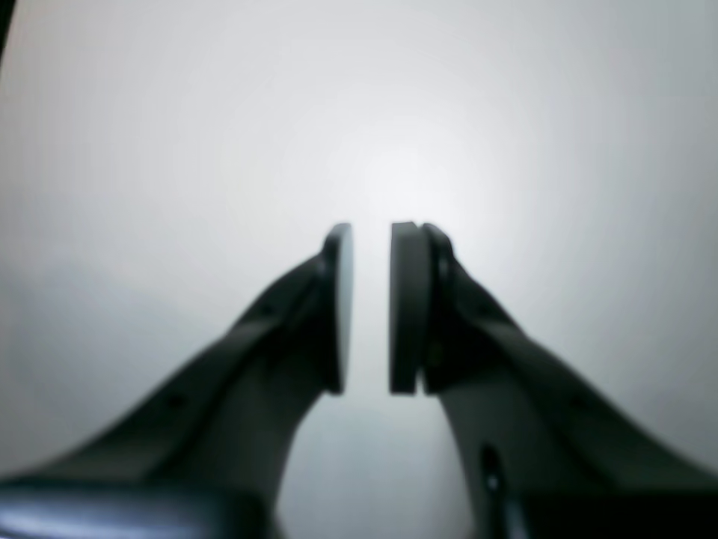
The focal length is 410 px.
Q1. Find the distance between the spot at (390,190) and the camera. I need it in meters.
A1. 0.214 meters

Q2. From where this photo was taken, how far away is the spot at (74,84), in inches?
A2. 15.2 inches

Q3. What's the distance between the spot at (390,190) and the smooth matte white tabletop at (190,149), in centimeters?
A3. 15.7 centimeters

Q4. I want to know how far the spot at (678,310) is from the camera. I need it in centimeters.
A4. 14.5 centimeters

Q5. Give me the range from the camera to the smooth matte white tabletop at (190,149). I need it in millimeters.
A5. 287 millimeters

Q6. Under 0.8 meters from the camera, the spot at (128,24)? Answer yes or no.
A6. yes

